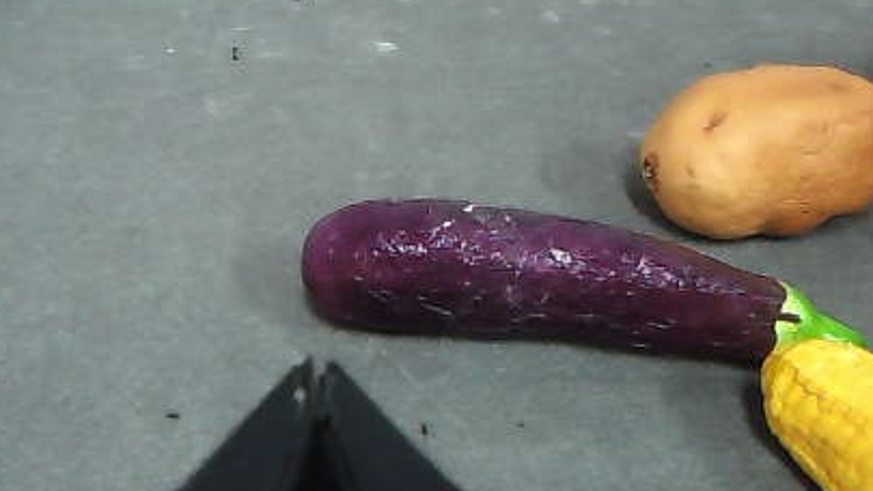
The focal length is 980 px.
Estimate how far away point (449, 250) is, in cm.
29.6
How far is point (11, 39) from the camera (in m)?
0.50
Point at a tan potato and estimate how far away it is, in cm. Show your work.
Position in the image: (777, 147)
Opposite edges: (770, 63), (782, 235)
Size in pixels = √((782 - 770)² + (235 - 63)²) = 172 px
Physical size ≈ 6.4 cm
Depth = focal length × physical size / size in pixels = 980 × 6.4 / 172 = 36.5 cm
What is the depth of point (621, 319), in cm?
29.7
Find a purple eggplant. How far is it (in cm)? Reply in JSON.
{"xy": [539, 278], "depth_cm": 29.6}
